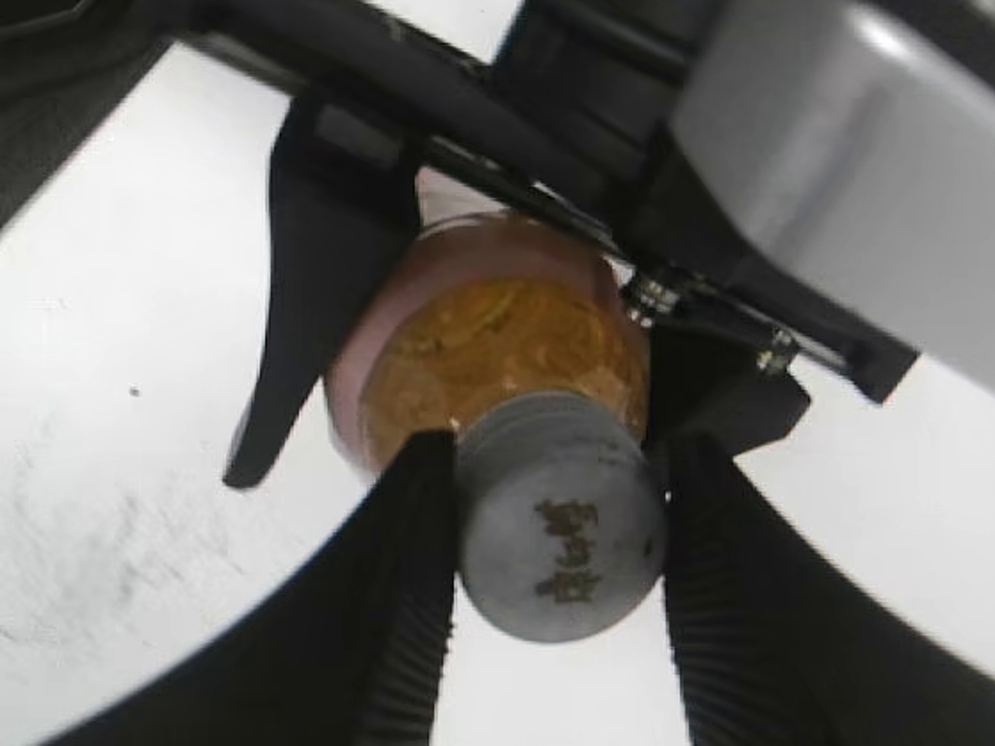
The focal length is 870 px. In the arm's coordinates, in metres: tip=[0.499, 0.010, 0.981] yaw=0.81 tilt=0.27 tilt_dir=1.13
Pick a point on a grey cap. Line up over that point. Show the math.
Grey cap: pixel (561, 524)
Where the gripper would land: (566, 505)
Offset right in the picture ~ -0.003 m
Offset up in the picture ~ 0.003 m
Picture right, in the arm's axes = (cos(yaw), sin(yaw)) = (cos(0.81), sin(0.81)) = (0.689, 0.724)
Picture up, in the arm's axes = (-sin(yaw), cos(yaw)) = (-0.724, 0.689)
Move = offset right * picture right + offset up * picture up = -0.003 * (0.689, 0.724) + 0.003 * (-0.724, 0.689) = (-0.004, 0.000) m
Goal = tip + move = (0.499, 0.010) + (-0.004, 0.000) = (0.495, 0.010) m
Length of the move = sqrt((-0.004)**2 + 0.000**2) = 0.004 m
Lined up to begin with (within 0.02 m)? 0.004 < 0.02, so yes
